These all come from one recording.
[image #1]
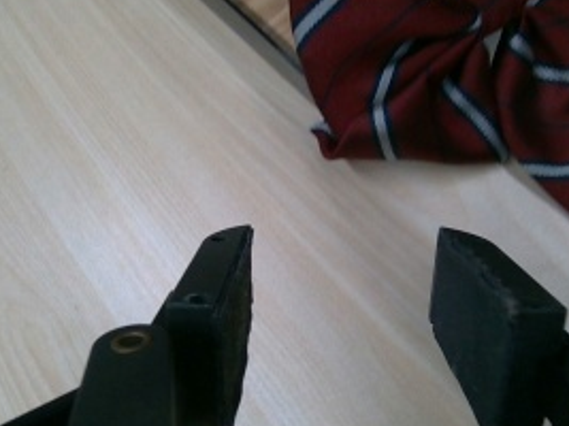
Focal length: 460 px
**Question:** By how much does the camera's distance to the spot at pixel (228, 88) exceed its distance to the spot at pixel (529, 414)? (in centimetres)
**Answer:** The gap is 13.8cm.

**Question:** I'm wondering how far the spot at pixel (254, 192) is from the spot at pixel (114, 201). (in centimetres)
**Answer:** Close to 6.6cm.

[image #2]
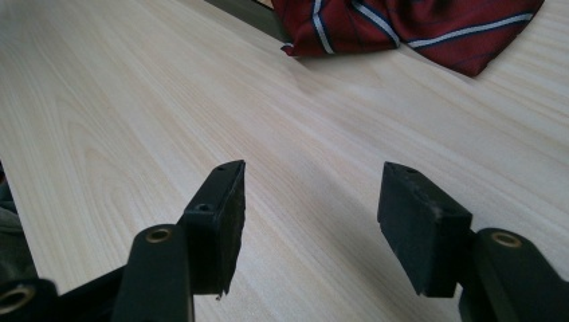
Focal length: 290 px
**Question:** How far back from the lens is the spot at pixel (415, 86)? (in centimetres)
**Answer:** It's roughly 16.7cm from the lens.

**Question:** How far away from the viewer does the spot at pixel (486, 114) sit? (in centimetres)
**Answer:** 14.9cm.

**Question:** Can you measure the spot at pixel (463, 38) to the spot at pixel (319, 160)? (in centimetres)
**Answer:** Looks like 10.5cm.

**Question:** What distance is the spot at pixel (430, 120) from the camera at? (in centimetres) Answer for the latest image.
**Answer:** The depth is 15.6cm.

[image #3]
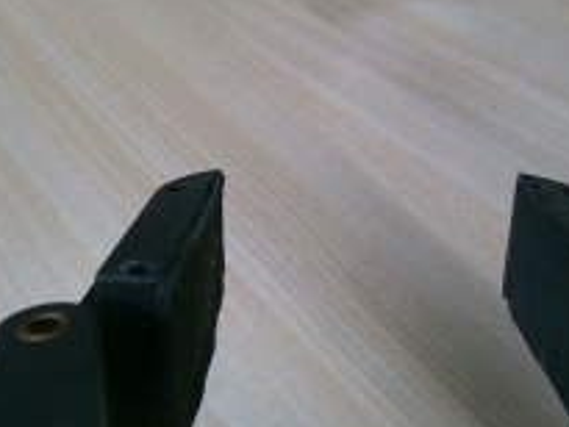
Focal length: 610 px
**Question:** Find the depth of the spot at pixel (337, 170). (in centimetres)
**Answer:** The camera is 16.7cm from the spot at pixel (337, 170).

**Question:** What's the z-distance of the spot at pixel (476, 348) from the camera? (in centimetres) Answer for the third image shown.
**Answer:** Somewhere near 14.1cm.

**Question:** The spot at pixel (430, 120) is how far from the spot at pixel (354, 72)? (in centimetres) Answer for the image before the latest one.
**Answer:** I get 5.5cm.

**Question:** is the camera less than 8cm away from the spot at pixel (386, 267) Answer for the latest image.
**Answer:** No.

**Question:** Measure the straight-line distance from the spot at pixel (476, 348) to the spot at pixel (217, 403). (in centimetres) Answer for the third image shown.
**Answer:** It's about 6.5cm.

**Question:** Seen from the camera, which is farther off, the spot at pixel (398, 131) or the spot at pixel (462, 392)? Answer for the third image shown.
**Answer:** It would be the spot at pixel (398, 131).

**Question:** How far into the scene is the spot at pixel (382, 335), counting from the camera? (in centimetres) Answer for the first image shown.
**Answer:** Estimated at 17.0cm.

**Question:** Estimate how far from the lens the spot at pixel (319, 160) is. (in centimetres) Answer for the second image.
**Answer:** 16.7cm from the camera.

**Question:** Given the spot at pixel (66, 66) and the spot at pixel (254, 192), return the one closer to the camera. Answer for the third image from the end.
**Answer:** The spot at pixel (254, 192) is nearer the lens.

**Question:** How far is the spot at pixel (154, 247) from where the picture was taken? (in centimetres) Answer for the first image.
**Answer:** 20.0cm or so.

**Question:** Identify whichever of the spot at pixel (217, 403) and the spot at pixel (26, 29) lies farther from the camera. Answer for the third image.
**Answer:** That's the spot at pixel (26, 29).

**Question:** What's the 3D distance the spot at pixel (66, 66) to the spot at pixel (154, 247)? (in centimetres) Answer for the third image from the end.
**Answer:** Roughly 10.8cm.

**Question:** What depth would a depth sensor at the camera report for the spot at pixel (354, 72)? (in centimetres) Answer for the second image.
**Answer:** Roughly 18.3cm from the viewpoint.

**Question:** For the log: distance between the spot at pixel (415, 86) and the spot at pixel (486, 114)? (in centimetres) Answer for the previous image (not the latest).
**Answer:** Somewhere around 3.9cm.

